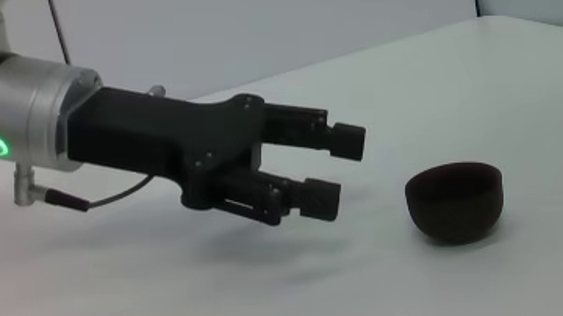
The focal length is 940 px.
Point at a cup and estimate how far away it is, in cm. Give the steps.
Pixel: (455, 202)
Edges: (407, 204), (502, 204)
Span in pixels = 502 - 407 = 95 px
Real span ~ 4.9 cm
Depth = focal length * real span / span in pixels = 940 * 4.9 / 95 = 48.5 cm
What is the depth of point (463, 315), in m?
0.416
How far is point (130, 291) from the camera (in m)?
0.498
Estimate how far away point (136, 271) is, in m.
0.521
